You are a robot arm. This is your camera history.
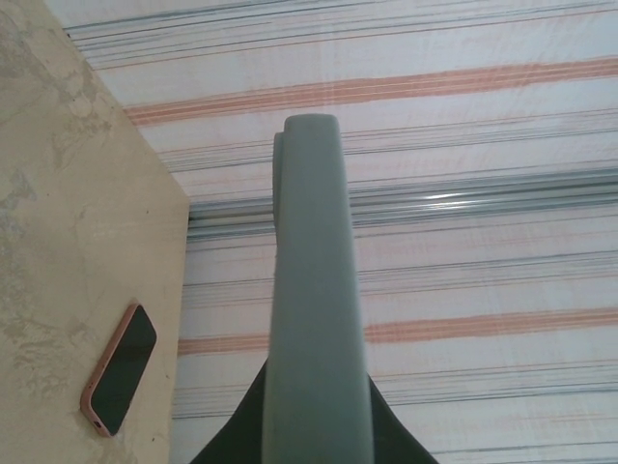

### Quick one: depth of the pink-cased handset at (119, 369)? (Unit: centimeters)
43.9

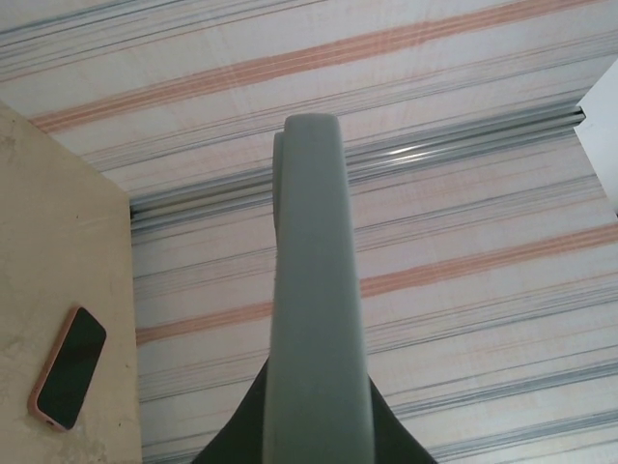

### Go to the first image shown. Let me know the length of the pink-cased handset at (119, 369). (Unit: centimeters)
14.8

